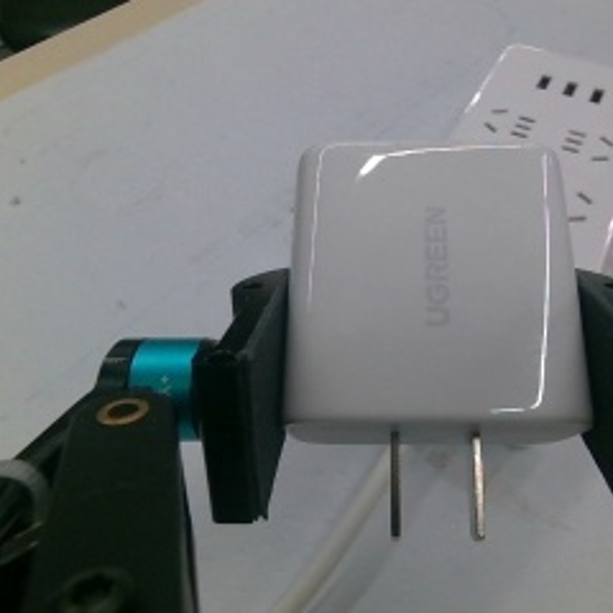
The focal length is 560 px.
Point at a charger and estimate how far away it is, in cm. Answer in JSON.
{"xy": [435, 351], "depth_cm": 7.7}
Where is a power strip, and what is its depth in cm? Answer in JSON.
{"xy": [570, 105], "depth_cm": 28.1}
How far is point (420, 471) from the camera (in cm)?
20.6
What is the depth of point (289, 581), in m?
0.19
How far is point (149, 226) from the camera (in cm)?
28.0
